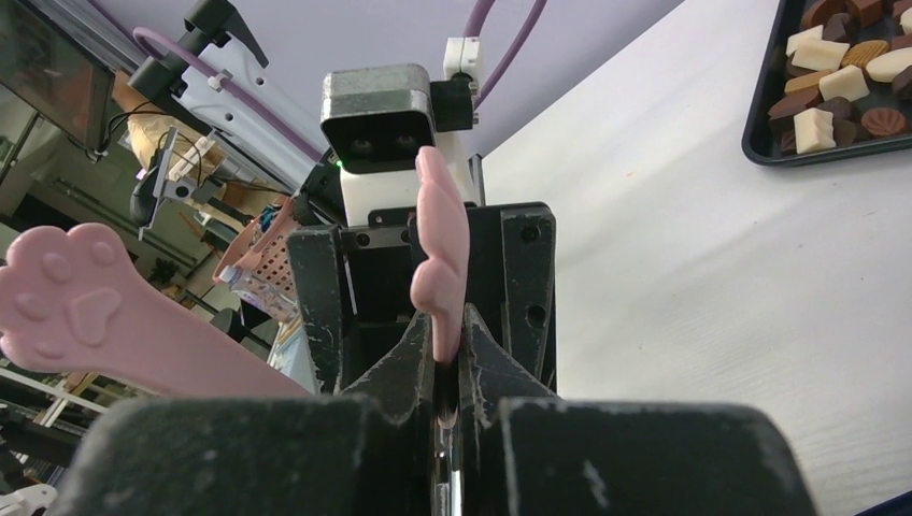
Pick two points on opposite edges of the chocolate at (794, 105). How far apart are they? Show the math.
Actual span ≈ 4.7 cm
Opposite edges: (771, 128), (813, 88)
Span in the image = √((813 − 771)² + (128 − 88)²) = 58 px
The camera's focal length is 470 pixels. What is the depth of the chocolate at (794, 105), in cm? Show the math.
Distance from the camera = focal length × actual span / span in the image = 470 × 4.7 / 58 = 38.1 cm
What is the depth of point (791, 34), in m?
0.460
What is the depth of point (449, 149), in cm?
19.8
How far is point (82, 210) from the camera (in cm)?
438.2
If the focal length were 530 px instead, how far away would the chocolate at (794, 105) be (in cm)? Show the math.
Distance from the camera = focal length × actual span / span in the image = 530 × 4.7 / 58 = 42.9 cm
